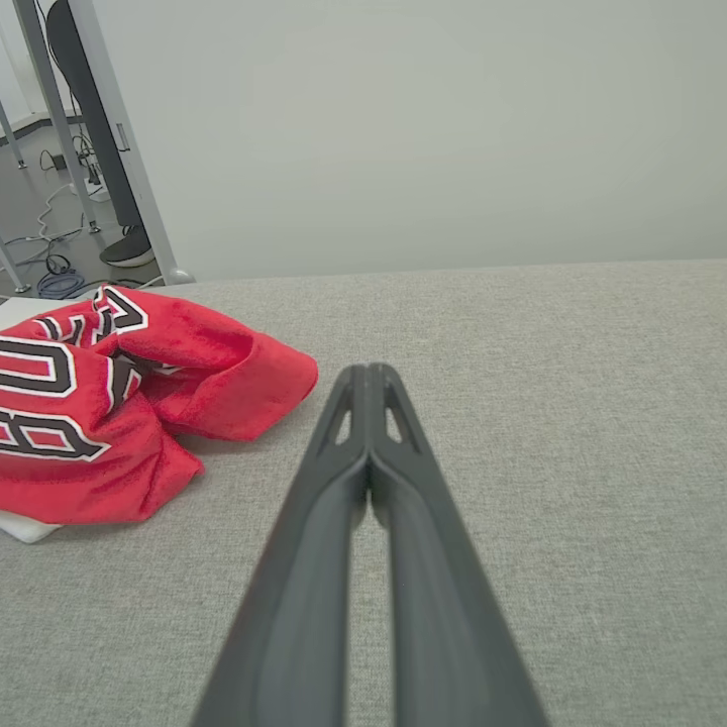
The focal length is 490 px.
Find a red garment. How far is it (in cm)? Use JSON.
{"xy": [28, 410], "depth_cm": 22.2}
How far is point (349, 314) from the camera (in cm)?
39.7
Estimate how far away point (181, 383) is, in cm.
27.3
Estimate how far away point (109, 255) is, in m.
1.328
